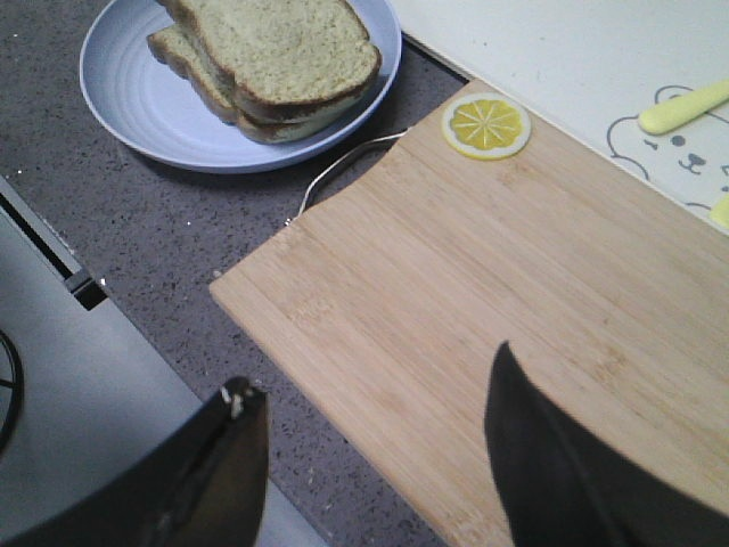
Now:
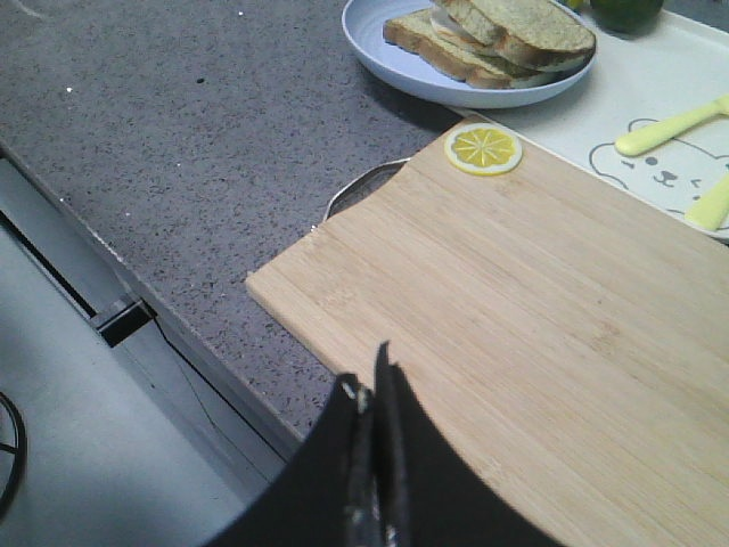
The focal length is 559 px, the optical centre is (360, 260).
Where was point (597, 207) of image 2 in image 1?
[611, 203]
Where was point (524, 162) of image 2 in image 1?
[532, 143]
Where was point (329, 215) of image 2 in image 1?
[307, 206]
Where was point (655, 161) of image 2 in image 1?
[682, 141]
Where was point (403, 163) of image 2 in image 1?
[394, 140]
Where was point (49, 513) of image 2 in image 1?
[49, 445]
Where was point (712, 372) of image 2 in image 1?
[724, 410]
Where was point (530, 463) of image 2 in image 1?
hidden
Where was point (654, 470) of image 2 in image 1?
hidden
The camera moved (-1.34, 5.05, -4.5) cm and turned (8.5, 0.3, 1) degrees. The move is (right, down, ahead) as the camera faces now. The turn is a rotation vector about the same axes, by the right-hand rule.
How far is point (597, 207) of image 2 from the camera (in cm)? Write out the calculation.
Match in image 1: (611, 203)
Lens distortion: small
Corrected for the turn = (611, 203) rotated by (-8.5, -0.3, -1) degrees = (606, 282)
Disparity in y = 282 - 207 = 75 px
Pixels from centre = 282 - 260 = 22 px
Depth = (focal length * move down - pixels from centre * move ahead) / disparity = (559 * 5.05 - 22 * (-4.5)) / 75 = (2822.95 - (-99)) / 75 = 2921.95 / 75 = 39.0 cm
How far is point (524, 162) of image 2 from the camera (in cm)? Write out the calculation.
Match in image 1: (532, 143)
Lens distortion: small
Corrected for the turn = (532, 143) rotated by (-8.5, -0.3, -1) degrees = (524, 225)
Disparity in y = 225 - 162 = 63 px
Pixels from centre = 225 - 260 = -35 px
Depth = (focal length * move down - pixels from centre * move ahead) / disparity = (559 * 5.05 - (-35) * (-4.5)) / 63 = (2822.95 - 157.5) / 63 = 2665.45 / 63 = 42.3 cm
